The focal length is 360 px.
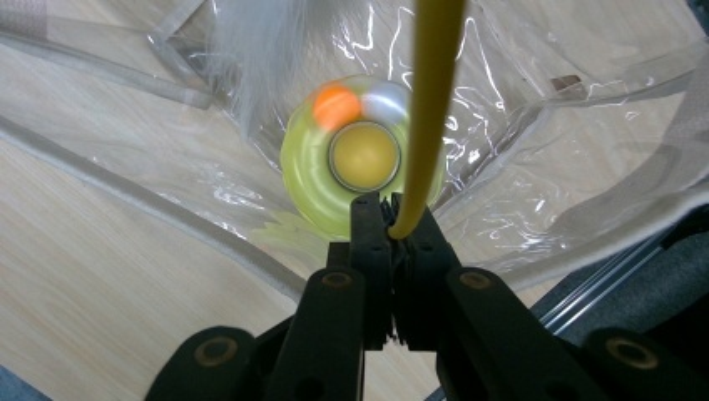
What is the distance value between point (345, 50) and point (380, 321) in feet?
0.762

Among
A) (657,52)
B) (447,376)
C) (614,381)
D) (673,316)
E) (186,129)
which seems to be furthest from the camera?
(673,316)

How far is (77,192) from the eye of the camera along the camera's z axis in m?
0.268

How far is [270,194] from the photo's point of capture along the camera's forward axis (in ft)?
0.931

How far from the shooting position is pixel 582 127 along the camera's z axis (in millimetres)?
302

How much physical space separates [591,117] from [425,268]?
11.77 inches

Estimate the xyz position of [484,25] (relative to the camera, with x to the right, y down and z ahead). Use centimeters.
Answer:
(10.1, -13.5, 27.7)

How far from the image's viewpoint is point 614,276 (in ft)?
3.526

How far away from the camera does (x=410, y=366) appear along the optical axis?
0.329 meters

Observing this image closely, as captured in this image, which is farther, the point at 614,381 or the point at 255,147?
the point at 255,147

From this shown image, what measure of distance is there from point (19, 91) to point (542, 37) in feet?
1.270

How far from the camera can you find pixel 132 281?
0.286 meters

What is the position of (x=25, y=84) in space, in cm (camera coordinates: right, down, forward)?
(-22.8, -8.2, 25.1)

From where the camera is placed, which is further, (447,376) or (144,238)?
(144,238)

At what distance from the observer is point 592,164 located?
310mm

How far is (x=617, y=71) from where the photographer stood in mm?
295

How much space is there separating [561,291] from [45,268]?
118.3 cm

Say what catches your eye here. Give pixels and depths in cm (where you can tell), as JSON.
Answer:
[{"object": "thin yellow rod", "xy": [430, 101]}, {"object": "white feathery tuft", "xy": [258, 50], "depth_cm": 26.2}, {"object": "yellow toy", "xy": [318, 176]}, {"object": "pouch wall", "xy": [535, 167], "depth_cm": 30.5}]
